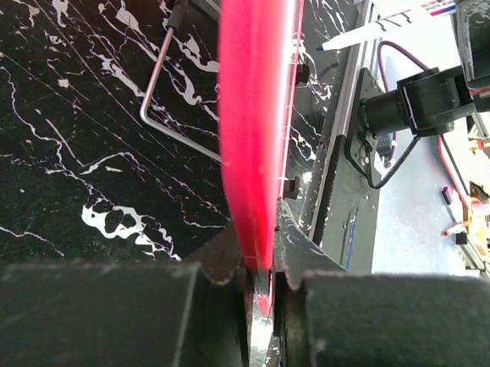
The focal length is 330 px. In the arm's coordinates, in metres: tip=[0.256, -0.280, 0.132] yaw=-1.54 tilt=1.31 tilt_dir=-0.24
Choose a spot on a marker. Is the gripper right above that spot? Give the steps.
Marker: pixel (443, 7)
Going straight down, the gripper lands at: (137, 233)
Gap right in the image ≈ 0.072 m
Gap up in the image ≈ 0.119 m
Image right, in the arm's axes = (cos(yaw), sin(yaw)) = (cos(-1.54), sin(-1.54)) = (0.031, -1.000)
Image up, in the arm's axes = (-sin(yaw), cos(yaw)) = (1.000, 0.031)
Move = gap right × image right + gap up × image up = 0.072 × (0.031, -1.000) + 0.119 × (1.000, 0.031) = (0.121, -0.068) m
New position = tip + move = (0.256, -0.280) + (0.121, -0.068) = (0.377, -0.348) m
Length of the move = √(0.121² + (-0.068)²) = 0.139 m
Lined up (within 0.02 m)? 0.139 ≥ 0.02, so no
